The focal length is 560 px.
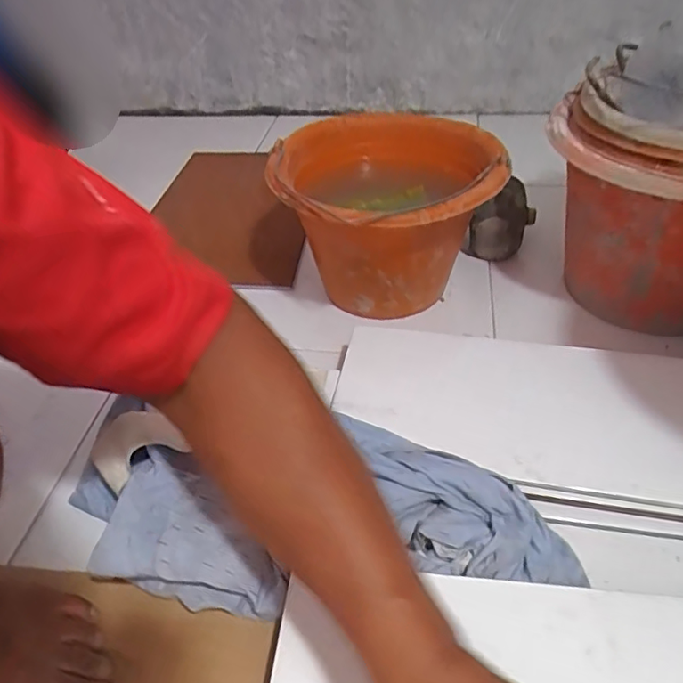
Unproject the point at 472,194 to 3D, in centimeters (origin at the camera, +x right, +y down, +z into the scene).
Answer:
(12.5, -14.0, 54.1)

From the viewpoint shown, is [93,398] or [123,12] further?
[123,12]

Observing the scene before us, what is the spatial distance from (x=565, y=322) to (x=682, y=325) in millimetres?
119

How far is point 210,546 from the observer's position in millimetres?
385

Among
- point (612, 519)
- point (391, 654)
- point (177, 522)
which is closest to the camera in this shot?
point (391, 654)

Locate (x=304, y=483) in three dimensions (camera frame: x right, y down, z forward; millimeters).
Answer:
(-19, 71, 273)

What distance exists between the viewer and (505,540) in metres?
0.395

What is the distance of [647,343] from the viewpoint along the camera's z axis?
0.629 meters

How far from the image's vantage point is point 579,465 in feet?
1.761

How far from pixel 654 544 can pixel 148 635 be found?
393mm

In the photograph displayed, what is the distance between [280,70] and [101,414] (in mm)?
885

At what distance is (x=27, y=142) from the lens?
0.225m

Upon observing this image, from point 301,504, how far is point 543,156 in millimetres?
1043

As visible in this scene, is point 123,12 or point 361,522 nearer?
point 361,522

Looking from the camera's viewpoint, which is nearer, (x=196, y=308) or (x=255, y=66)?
(x=196, y=308)

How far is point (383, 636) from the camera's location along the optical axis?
25.2cm

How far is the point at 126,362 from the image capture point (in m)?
0.263

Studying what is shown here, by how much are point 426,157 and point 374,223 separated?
0.753 ft

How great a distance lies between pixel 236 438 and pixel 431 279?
38.6cm

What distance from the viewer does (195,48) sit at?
1.117m

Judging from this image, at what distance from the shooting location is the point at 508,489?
0.419 metres

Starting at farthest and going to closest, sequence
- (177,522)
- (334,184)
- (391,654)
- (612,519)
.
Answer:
(334,184), (612,519), (177,522), (391,654)

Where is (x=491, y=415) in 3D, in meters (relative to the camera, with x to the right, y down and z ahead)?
(0.150, 0.075, 0.559)
